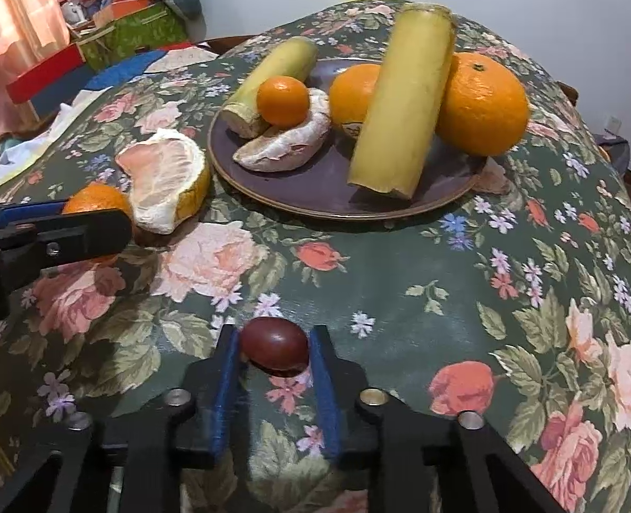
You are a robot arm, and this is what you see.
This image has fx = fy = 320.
Operator: Depth estimate for the dark plum located at (274, 345), please.
a. 4.4 inches
b. 2.1 inches
Robot: a. 4.4 inches
Operator: which is deeper the point at (277, 431) or the point at (394, 345)
a. the point at (394, 345)
b. the point at (277, 431)
Robot: a. the point at (394, 345)
Operator: Depth estimate for the point at (129, 161), please.
a. 16.1 inches
b. 7.6 inches
Robot: b. 7.6 inches
